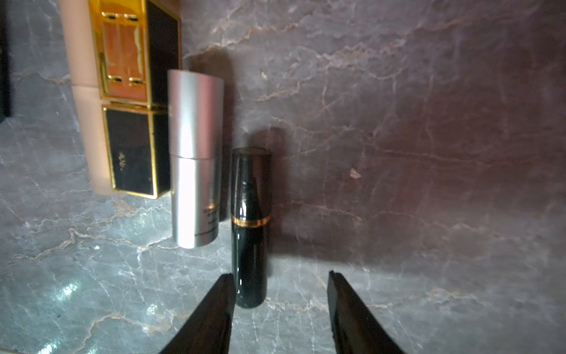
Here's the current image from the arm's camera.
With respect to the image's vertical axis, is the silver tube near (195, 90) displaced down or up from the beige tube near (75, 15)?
down
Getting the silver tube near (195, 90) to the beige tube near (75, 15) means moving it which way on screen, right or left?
left
